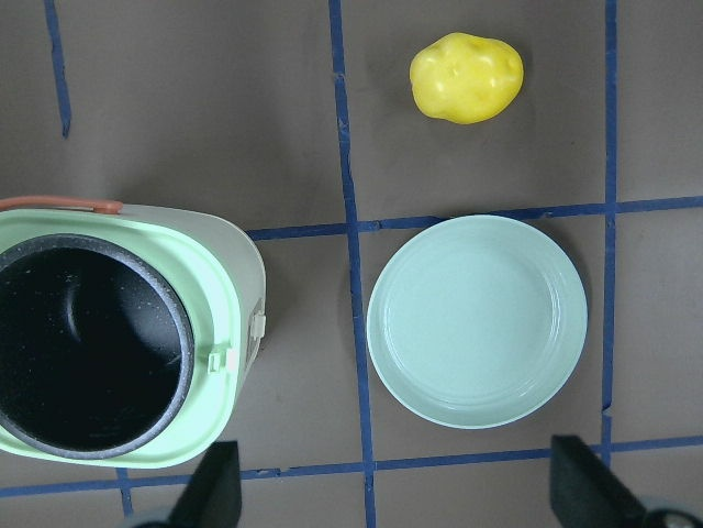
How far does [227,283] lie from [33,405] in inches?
6.29

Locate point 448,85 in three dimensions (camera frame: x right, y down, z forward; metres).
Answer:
(0.072, -0.140, 0.405)

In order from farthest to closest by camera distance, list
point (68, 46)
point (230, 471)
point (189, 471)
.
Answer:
point (189, 471) > point (68, 46) > point (230, 471)

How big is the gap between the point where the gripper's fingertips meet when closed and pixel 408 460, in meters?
0.381

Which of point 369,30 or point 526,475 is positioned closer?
point 369,30

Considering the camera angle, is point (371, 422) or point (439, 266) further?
point (371, 422)

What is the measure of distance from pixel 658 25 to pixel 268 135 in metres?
0.357

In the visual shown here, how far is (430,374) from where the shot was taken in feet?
1.591

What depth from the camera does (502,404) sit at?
1.601ft

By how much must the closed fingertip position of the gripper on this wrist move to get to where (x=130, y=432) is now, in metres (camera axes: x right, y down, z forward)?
(-0.160, 0.052, 0.171)

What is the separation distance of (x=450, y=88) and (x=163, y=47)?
0.824ft

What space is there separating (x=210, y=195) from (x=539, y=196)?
0.302 m

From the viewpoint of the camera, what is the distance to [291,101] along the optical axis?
0.450m

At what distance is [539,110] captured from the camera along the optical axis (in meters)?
0.454

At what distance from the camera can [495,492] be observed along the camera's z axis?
0.519 meters

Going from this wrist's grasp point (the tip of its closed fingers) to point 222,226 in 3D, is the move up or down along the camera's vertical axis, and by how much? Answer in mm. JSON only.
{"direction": "up", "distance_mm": 88}

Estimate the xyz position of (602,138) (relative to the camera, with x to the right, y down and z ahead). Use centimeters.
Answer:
(22.1, -11.1, 45.9)

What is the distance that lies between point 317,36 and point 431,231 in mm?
196

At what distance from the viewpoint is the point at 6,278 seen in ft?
1.023

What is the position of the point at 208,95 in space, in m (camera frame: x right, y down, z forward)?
(-0.133, -0.146, 0.449)

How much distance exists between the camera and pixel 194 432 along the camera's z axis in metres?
0.330

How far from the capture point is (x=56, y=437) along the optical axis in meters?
0.326

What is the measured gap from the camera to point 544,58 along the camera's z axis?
446mm

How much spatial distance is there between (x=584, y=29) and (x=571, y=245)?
0.628 feet

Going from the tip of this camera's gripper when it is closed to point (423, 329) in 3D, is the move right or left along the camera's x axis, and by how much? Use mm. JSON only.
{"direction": "right", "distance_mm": 50}

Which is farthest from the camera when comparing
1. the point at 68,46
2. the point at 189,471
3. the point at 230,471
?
the point at 189,471

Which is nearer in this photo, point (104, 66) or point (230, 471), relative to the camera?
point (230, 471)
